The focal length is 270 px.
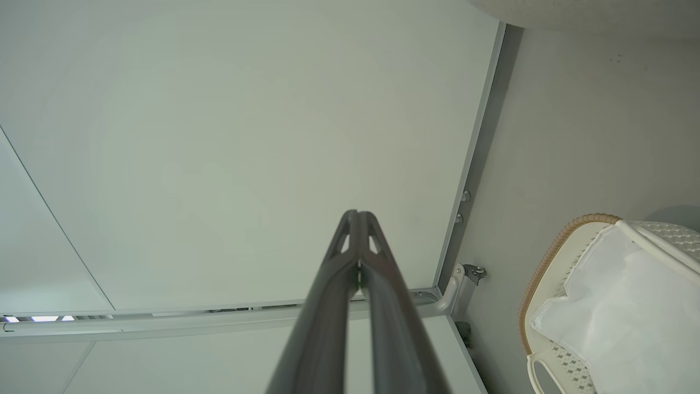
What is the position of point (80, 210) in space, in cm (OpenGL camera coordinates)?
(-73.8, 1.3, -69.5)

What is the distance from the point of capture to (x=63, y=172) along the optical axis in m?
0.633

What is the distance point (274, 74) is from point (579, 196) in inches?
27.66

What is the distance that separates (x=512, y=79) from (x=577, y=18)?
453mm

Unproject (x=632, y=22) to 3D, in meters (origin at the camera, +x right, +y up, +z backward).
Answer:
(0.297, 0.205, -0.264)

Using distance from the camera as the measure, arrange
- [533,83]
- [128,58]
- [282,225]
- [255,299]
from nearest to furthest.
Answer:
[128,58], [533,83], [282,225], [255,299]

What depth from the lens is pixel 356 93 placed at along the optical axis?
0.667m

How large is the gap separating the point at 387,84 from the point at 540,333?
62.1cm

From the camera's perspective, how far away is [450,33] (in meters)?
0.607

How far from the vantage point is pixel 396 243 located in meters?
0.945

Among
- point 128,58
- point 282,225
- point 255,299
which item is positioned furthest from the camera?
point 255,299

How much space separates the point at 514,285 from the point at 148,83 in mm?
1019

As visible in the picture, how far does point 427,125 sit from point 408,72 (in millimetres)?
142

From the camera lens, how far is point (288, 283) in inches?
37.87

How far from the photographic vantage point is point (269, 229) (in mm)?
828

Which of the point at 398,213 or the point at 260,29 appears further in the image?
the point at 398,213

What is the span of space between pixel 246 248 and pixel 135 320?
480mm

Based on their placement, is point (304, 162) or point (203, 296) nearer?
point (304, 162)

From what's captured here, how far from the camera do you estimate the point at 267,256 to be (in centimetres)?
88.1

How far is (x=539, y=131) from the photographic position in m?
0.627

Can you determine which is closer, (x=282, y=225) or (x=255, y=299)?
(x=282, y=225)

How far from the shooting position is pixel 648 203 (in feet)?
1.326

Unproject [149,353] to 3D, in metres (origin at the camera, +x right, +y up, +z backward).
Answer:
(-0.635, -0.430, -0.812)
